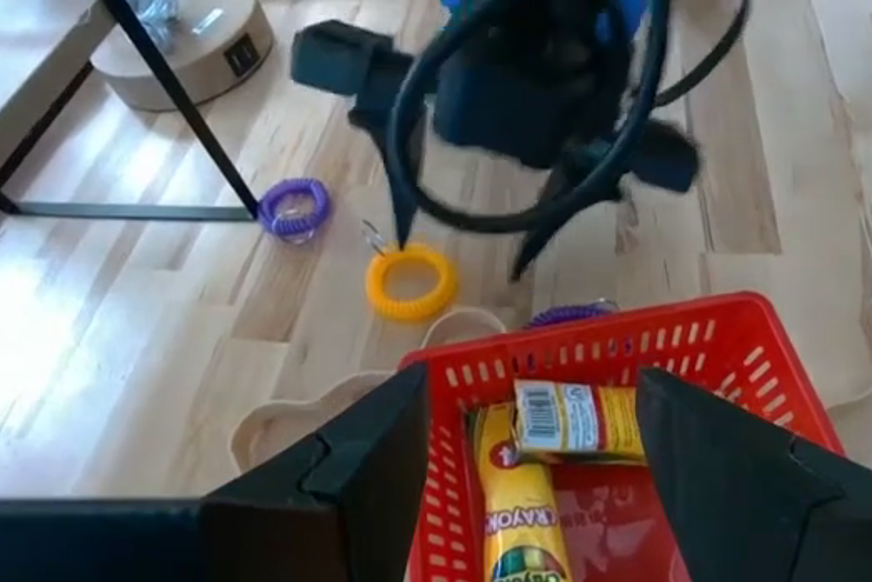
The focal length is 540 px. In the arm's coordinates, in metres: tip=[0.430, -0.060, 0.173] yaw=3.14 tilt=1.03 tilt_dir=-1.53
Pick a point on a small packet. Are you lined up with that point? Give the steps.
Small packet: pixel (572, 416)
Spot straight below the gripper: (536, 546)
Error right in the image ~ 0.018 m
Error up in the image ~ 0.049 m
Image right, in the arm's axes = (cos(yaw), sin(yaw)) = (cos(3.14), sin(3.14)) = (-1.000, 0.002)
Image up, in the arm's axes = (-sin(yaw), cos(yaw)) = (-0.002, -1.000)
Move = error right * image right + error up * image up = 0.018 * (-1.000, 0.002) + 0.049 * (-0.002, -1.000) = (-0.018, -0.049) m
Target = tip + move = (0.430, -0.060) + (-0.018, -0.049) = (0.412, -0.109) m
Distance to move = sqrt((-0.018)**2 + (-0.049)**2) = 0.052 m
Lined up (within 0.02 m)? 0.052 >= 0.02, so no
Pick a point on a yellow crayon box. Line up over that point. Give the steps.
Yellow crayon box: pixel (521, 534)
Spot straight below the gripper: (536, 546)
Error right in the image ~ -0.005 m
Error up in the image ~ 0.005 m
Image right, in the arm's axes = (cos(yaw), sin(yaw)) = (cos(3.14), sin(3.14)) = (-1.000, 0.002)
Image up, in the arm's axes = (-sin(yaw), cos(yaw)) = (-0.002, -1.000)
Move = error right * image right + error up * image up = -0.005 * (-1.000, 0.002) + 0.005 * (-0.002, -1.000) = (0.005, -0.005) m
Target = tip + move = (0.430, -0.060) + (0.005, -0.005) = (0.435, -0.065) m
Distance to move = sqrt(0.005**2 + (-0.005)**2) = 0.007 m
Lined up to begin with (within 0.02 m)? 0.007 < 0.02, so yes
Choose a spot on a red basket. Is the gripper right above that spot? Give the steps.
Red basket: pixel (622, 531)
Spot straight below the gripper: (536, 546)
Error right in the image ~ 0.037 m
Error up in the image ~ 0.015 m
Image right, in the arm's axes = (cos(yaw), sin(yaw)) = (cos(3.14), sin(3.14)) = (-1.000, 0.002)
Image up, in the arm's axes = (-sin(yaw), cos(yaw)) = (-0.002, -1.000)
Move = error right * image right + error up * image up = 0.037 * (-1.000, 0.002) + 0.015 * (-0.002, -1.000) = (-0.037, -0.015) m
Target = tip + move = (0.430, -0.060) + (-0.037, -0.015) = (0.393, -0.075) m
Distance to move = sqrt((-0.037)**2 + (-0.015)**2) = 0.040 m
Lined up (within 0.02 m)? 0.040 >= 0.02, so no
